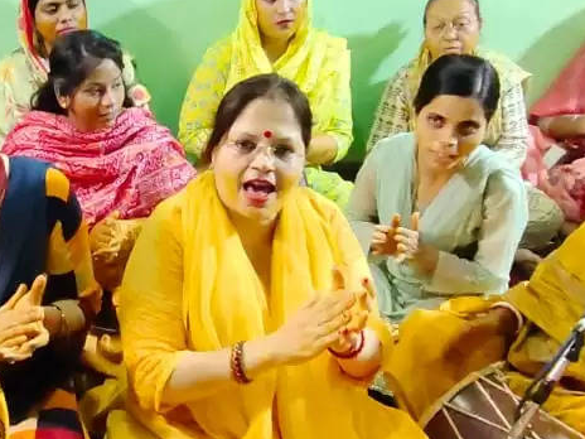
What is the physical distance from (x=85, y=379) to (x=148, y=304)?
0.51 m

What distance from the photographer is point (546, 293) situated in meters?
2.01

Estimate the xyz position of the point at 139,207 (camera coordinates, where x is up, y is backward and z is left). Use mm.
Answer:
(40, -2603, 497)

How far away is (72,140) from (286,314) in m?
1.14

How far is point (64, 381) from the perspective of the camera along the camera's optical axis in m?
1.79

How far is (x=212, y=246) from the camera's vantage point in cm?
169

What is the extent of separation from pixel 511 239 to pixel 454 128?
13.3 inches

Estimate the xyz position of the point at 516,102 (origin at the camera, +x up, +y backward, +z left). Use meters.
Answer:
(0.41, -3.18, -0.77)

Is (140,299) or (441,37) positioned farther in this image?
(441,37)

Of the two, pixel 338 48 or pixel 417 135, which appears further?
pixel 338 48

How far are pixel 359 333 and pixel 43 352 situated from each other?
0.68 metres

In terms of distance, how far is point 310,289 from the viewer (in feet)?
5.65

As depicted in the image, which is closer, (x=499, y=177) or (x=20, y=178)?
(x=20, y=178)

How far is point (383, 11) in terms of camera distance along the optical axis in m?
3.55

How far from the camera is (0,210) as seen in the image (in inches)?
65.1

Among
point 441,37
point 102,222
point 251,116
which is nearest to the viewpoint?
point 251,116

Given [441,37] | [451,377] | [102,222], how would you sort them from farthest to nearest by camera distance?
[441,37] > [102,222] > [451,377]

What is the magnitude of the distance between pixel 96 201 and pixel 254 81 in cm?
109

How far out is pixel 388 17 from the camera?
141 inches

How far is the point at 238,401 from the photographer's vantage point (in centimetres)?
171

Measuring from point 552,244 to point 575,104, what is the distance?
864 mm

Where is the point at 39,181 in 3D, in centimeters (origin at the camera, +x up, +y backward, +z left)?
(9, -171, 55)

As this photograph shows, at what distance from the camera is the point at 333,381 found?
1.73 meters
